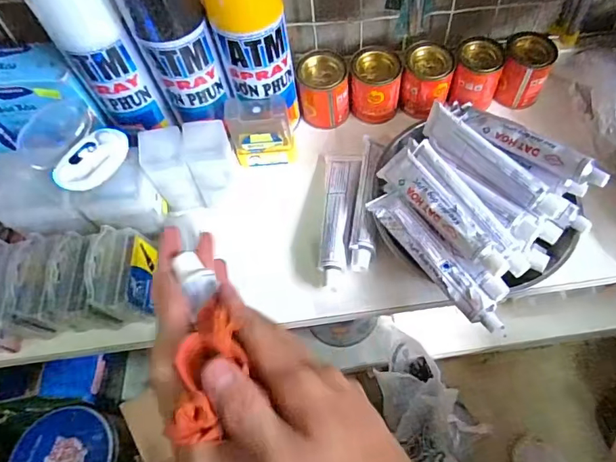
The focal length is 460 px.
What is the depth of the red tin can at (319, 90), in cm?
51.2
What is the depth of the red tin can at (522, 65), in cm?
53.1
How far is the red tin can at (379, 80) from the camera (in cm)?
51.5
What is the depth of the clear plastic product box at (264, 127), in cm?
47.7
